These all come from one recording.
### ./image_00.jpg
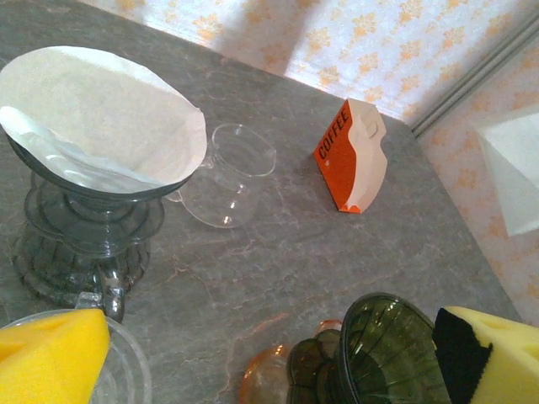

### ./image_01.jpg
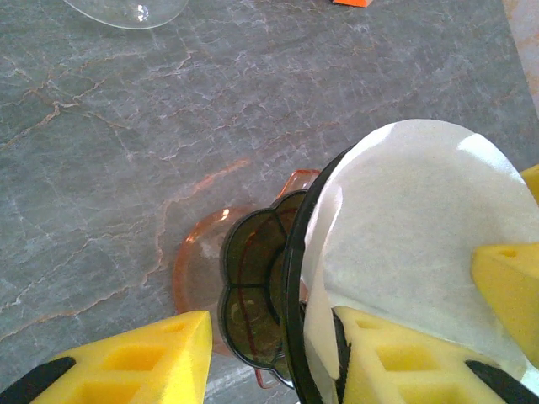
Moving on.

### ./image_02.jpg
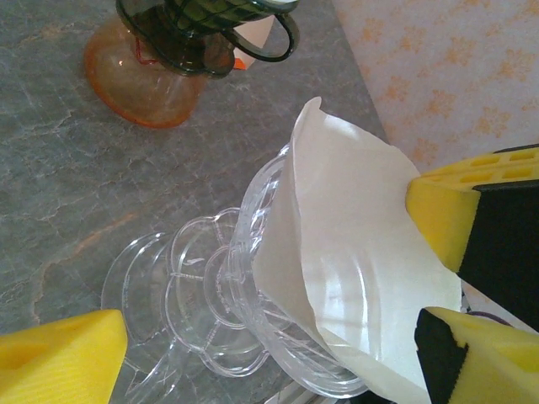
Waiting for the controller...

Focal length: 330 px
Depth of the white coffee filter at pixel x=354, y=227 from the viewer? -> 14.3 cm
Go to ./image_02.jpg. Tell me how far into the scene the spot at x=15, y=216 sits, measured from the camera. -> 22.0 cm
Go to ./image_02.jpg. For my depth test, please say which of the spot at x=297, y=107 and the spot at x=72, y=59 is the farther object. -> The spot at x=297, y=107
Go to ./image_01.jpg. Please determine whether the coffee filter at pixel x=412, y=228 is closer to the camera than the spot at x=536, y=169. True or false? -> True
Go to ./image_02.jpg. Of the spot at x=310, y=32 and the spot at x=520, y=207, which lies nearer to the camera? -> The spot at x=520, y=207
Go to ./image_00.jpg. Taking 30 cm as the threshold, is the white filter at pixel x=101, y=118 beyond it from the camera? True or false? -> False
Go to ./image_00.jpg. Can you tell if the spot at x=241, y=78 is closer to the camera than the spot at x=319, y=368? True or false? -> False
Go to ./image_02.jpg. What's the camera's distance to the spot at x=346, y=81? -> 61.5 cm
